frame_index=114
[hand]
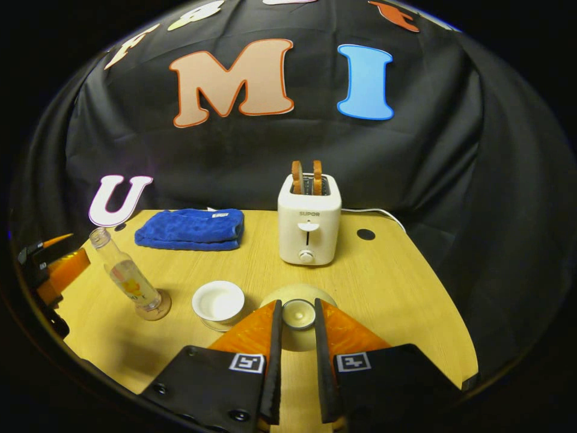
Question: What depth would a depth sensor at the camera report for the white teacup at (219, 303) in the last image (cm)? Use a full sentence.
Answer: In camera coordinates, the white teacup at (219, 303) in the last image has a depth of 28.7 centimetres.

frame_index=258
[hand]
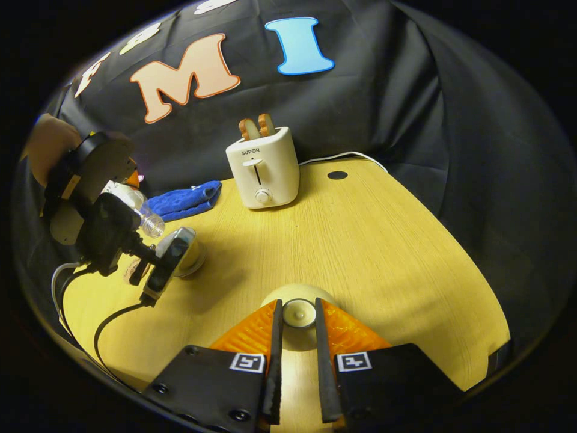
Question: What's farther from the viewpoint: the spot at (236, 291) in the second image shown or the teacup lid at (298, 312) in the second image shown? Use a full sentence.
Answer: Of the pair the spot at (236, 291) in the second image shown and the teacup lid at (298, 312) in the second image shown, the one farther out is the spot at (236, 291) in the second image shown.

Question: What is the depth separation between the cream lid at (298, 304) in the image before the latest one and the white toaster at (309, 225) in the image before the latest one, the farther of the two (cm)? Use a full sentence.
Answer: The white toaster at (309, 225) in the image before the latest one sits deeper in the scene than the cream lid at (298, 304) in the image before the latest one, by 22.2 centimetres.

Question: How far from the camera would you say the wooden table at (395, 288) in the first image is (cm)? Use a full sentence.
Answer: Along the camera's viewing axis, the wooden table at (395, 288) in the first image is 34.2 centimetres out.

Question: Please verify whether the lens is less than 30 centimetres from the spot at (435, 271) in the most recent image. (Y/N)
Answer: Y

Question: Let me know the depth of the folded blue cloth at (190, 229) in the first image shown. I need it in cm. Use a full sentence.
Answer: Along the camera's viewing axis, the folded blue cloth at (190, 229) in the first image shown is 50.1 centimetres out.

